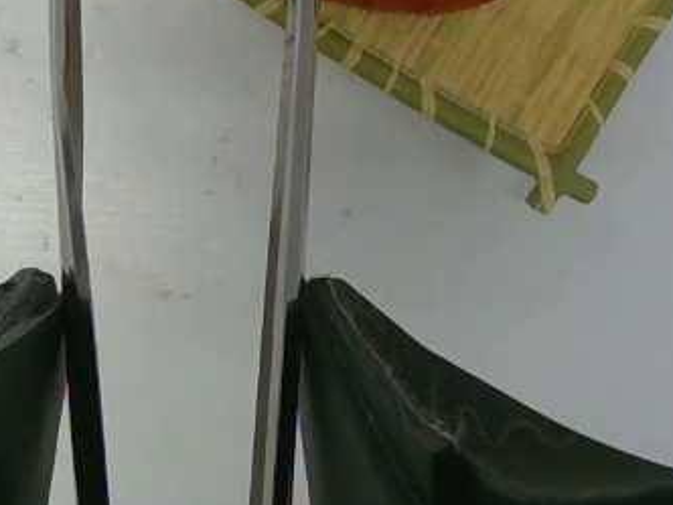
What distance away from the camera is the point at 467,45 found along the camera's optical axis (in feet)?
1.001

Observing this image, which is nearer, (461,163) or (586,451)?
(586,451)

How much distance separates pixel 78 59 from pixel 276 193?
8.5 cm

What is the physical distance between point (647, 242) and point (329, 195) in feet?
0.409

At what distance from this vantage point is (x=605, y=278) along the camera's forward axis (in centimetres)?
35.7

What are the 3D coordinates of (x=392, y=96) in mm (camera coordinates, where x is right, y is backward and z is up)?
(19, -314, 55)

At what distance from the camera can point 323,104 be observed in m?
0.310

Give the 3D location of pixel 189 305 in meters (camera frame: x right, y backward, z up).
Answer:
(-0.055, -0.326, -0.019)

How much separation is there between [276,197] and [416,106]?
5.8 cm

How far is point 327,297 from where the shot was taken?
12.5cm

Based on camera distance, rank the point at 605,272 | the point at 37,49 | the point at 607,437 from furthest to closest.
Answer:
the point at 607,437
the point at 605,272
the point at 37,49

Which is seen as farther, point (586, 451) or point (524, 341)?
point (524, 341)

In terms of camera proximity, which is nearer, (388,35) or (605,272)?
(388,35)

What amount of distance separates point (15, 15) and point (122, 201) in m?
0.075

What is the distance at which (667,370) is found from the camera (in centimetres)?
37.8

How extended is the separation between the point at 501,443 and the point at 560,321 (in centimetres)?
29.0

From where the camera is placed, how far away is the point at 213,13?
0.292m

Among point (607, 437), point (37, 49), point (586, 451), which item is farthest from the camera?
point (607, 437)

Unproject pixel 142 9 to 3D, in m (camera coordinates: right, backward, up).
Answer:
(-0.065, -0.286, 0.082)

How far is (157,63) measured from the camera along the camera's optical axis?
293 mm

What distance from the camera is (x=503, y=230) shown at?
0.341m

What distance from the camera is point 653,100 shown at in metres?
0.337

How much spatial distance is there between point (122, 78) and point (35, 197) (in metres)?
0.053
